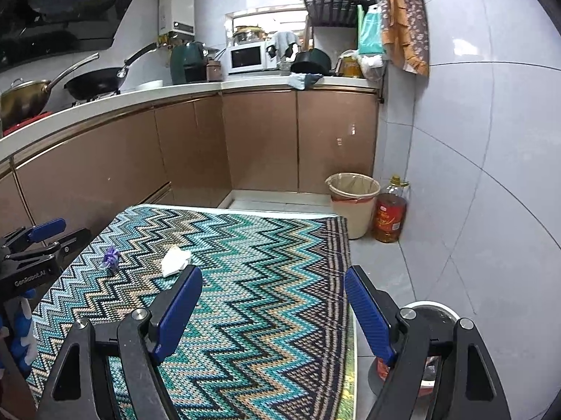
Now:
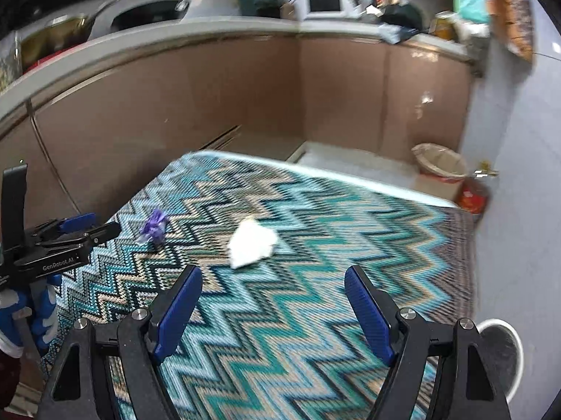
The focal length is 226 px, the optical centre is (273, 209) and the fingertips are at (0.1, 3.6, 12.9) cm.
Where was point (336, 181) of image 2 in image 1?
[235, 215]
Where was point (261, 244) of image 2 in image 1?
[181, 260]
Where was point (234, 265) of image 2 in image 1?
[164, 275]
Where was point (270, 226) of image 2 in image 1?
[188, 250]
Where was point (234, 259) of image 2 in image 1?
[164, 271]
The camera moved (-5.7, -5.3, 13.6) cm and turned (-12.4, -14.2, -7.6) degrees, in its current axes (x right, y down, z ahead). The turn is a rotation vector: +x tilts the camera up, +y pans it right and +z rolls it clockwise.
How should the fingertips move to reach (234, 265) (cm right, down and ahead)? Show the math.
Match in image 1: (164, 275)
Lens distortion: too large to triangulate
Depth by eye: about 25.6 cm
Right of the camera: about -4.6 cm
Down from the camera: about 6.5 cm
From the fingertips = (right, down, depth) - fingertips = (-4.6, 6.5, 25.6) - (0.1, 3.6, 12.9) = (-4.7, 2.9, 12.7) cm
Would the fingertips close on that exact spot? no
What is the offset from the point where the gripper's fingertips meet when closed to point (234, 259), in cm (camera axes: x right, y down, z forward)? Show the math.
Match in image 1: (164, 271)
Lens distortion: too large to triangulate
Depth by eye: about 26.0 cm
Right of the camera: about -4.7 cm
Down from the camera: about 5.9 cm
From the fingertips = (right, down, depth) - fingertips = (-4.7, 5.9, 26.0) - (0.1, 3.6, 12.9) = (-4.8, 2.3, 13.1) cm
Would the fingertips close on that exact spot? no
